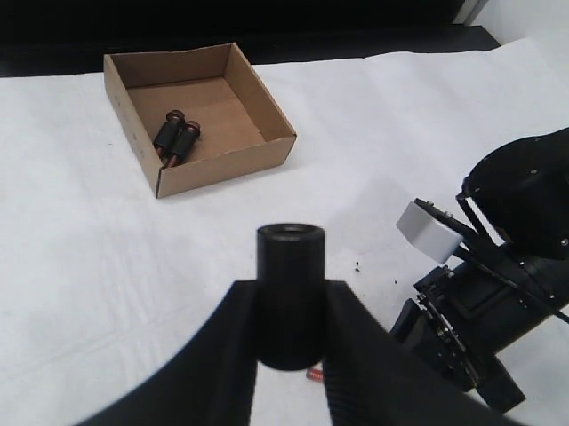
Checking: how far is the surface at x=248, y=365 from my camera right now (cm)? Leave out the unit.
9.7
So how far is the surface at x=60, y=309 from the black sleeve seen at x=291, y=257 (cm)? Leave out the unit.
30.1
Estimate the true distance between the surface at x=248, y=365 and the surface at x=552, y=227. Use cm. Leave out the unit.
22.3
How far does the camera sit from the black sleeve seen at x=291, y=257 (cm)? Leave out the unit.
10.6
